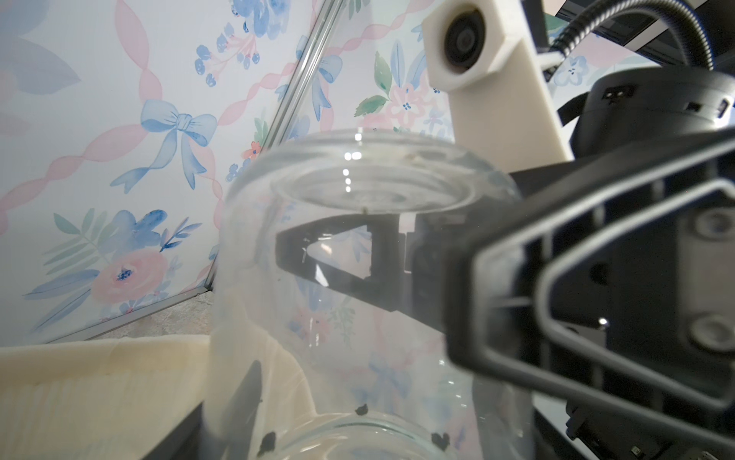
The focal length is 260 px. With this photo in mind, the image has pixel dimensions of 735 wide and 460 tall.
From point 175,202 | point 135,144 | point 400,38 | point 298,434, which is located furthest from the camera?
point 400,38

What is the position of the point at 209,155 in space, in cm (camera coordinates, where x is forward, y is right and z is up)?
(54.1, -32.1, 15.6)

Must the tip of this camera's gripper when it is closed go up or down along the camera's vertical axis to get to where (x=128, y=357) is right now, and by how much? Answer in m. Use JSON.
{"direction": "down", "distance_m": 0.026}

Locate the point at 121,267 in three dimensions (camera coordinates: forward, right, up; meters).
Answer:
(0.484, -0.453, -0.057)

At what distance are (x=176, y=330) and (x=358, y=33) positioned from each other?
2.510 ft

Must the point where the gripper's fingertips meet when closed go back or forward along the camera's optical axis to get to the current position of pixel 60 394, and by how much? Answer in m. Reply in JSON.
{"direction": "forward", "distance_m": 0.058}

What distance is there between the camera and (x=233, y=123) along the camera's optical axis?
0.556m

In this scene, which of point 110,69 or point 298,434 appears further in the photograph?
point 110,69

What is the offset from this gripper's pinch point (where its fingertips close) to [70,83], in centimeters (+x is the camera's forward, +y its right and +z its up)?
(21.4, -35.2, 22.1)

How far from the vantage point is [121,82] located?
0.352 m

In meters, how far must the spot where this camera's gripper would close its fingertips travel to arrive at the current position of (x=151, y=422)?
0.210

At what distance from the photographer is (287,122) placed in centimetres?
66.8

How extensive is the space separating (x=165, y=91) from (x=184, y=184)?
0.561ft

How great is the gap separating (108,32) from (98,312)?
44.9 cm

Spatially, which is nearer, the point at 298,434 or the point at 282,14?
the point at 298,434

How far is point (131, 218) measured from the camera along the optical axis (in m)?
0.457

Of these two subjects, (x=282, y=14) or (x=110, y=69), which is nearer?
(x=110, y=69)

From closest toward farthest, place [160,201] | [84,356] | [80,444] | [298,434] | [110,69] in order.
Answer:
[298,434] → [84,356] → [80,444] → [110,69] → [160,201]

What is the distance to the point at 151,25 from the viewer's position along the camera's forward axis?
0.351 m

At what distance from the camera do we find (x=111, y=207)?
0.418 metres

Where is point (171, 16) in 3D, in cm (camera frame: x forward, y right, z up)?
(36.6, -27.2, 29.1)

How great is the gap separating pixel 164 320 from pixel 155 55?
1.550 feet

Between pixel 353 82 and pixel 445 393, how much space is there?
2.161ft

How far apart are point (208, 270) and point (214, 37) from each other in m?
0.529

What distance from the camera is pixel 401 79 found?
0.617 metres

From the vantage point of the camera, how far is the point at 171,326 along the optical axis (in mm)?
551

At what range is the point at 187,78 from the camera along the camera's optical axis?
0.425 meters
